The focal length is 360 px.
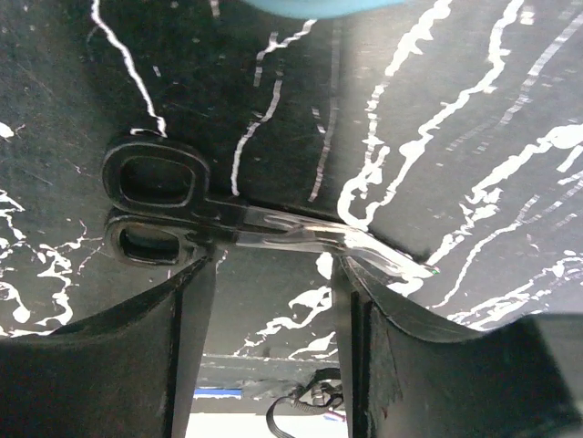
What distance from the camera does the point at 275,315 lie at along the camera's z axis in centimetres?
19.6

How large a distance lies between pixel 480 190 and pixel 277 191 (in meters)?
0.079

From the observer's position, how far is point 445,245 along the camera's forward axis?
0.538 feet

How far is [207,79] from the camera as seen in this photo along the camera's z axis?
9.5cm

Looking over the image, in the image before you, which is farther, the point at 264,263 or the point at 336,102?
the point at 264,263

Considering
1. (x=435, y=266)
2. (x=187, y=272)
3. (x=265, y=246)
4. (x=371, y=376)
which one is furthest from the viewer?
(x=435, y=266)

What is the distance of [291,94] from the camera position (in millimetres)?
100

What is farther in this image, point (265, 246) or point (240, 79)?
point (265, 246)

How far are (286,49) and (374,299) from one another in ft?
0.223

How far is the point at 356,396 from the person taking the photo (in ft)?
0.339

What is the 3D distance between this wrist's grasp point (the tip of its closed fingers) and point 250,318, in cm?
6.0

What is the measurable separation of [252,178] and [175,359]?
0.060 metres

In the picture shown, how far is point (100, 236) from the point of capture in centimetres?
13.5

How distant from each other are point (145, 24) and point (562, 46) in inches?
4.34

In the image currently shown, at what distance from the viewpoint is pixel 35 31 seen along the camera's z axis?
82mm

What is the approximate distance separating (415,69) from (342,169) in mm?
38

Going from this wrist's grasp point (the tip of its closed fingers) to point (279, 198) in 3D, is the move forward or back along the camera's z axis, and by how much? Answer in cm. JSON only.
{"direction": "back", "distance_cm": 1.9}

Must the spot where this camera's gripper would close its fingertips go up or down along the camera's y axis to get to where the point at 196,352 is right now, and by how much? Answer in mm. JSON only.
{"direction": "down", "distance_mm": 27}

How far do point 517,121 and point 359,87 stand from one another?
57mm

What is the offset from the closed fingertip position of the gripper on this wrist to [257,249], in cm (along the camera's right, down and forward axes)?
(-0.7, -0.5, 0.1)

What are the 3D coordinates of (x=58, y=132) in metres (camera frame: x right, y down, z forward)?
(-0.067, -0.026, 0.101)

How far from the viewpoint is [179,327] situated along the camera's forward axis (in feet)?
0.331

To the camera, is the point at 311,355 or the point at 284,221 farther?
the point at 311,355

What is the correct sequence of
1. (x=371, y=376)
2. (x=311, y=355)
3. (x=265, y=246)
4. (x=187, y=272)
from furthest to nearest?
(x=311, y=355) → (x=265, y=246) → (x=187, y=272) → (x=371, y=376)

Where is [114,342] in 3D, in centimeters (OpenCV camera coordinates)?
(-3.1, 2.1, 6.3)

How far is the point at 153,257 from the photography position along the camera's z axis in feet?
0.478

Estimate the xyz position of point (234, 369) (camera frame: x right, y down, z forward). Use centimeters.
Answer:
(-4.0, 10.3, 25.0)
